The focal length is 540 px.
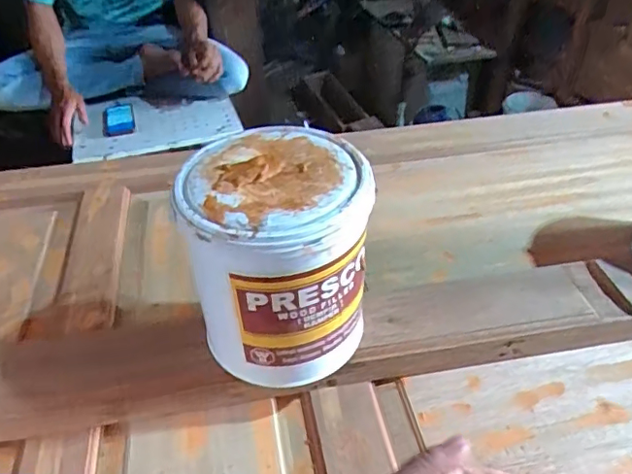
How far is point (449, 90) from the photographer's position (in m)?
2.500

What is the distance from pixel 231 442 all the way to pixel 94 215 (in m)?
0.472

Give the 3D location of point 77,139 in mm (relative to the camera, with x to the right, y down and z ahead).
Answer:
(-626, -256, 1422)

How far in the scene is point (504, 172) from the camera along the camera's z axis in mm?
979

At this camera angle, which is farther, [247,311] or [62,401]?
[62,401]

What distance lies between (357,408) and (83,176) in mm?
620

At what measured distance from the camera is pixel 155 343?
2.038 ft

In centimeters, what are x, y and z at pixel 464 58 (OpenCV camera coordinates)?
(68.3, -81.9, 248.9)

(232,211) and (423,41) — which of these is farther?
(423,41)

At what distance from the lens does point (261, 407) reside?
0.600 m

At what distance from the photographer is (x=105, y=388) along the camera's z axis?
1.872 feet

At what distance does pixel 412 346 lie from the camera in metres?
0.607

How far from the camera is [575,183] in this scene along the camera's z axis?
3.076 ft

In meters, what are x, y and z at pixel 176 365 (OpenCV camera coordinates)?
(-0.153, 0.140, 0.591)

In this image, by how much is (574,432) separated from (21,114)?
4.752ft

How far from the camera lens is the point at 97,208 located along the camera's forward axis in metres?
0.879

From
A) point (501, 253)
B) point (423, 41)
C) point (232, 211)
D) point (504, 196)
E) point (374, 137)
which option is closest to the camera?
point (232, 211)

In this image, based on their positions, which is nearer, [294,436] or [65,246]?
[294,436]

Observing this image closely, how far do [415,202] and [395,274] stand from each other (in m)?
0.205

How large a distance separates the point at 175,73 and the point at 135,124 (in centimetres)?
20.0

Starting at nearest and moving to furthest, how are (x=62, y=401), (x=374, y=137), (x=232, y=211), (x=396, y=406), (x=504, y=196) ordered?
(x=232, y=211)
(x=62, y=401)
(x=396, y=406)
(x=504, y=196)
(x=374, y=137)

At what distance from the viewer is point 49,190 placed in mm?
914

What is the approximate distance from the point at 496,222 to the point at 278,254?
1.721 feet
